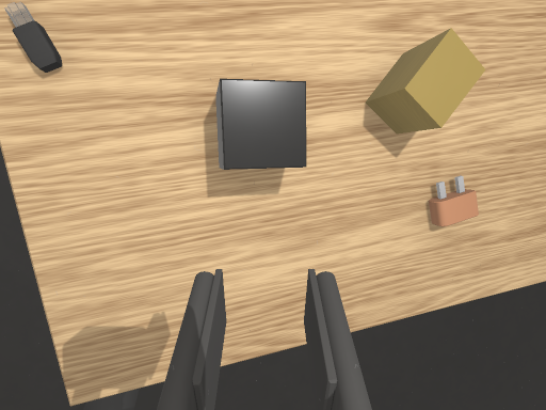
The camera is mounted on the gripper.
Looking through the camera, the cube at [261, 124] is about 214 mm away.
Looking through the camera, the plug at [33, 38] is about 216 mm away.
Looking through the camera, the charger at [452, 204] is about 304 mm away.
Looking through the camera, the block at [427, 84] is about 238 mm away.
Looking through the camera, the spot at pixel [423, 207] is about 321 mm away.
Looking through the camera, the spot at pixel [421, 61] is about 242 mm away.
